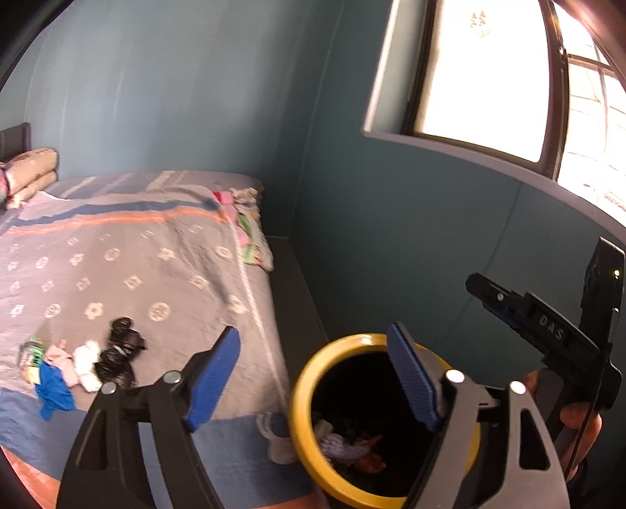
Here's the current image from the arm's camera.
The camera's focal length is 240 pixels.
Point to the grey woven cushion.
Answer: no grey woven cushion in view
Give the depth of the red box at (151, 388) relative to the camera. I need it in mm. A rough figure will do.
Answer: red box not visible
Camera distance of the yellow-rimmed bin at (301, 396)? I need it in mm. A rough figure will do.
Answer: 244 millimetres
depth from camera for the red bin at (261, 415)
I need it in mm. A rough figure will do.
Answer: no red bin in view
Give the pixel coordinates of the bed.
Answer: (156, 274)
Estimate depth: pixel (282, 80). I need it in mm. A rough figure will do.
Answer: 1237 millimetres
